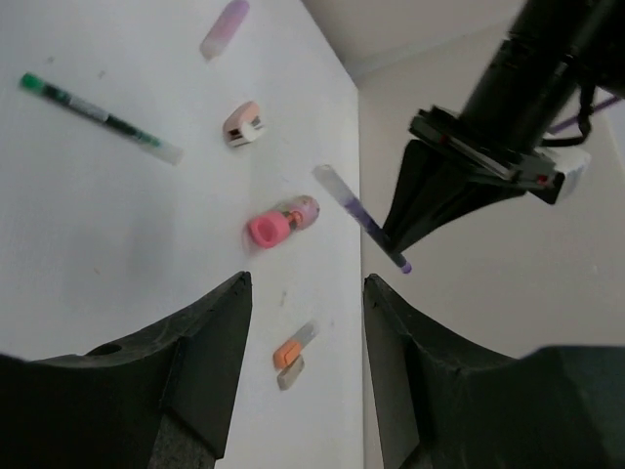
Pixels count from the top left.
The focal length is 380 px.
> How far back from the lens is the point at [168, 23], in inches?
About 15.5 in from the camera.
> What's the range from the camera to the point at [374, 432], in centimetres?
About 73.2 cm from the camera.
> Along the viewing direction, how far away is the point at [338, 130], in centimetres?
Maybe 79.7 cm.
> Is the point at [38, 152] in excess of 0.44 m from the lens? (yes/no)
no
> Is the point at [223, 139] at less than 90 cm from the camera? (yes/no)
yes
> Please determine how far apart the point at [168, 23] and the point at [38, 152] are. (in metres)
It comes to 0.209 m.
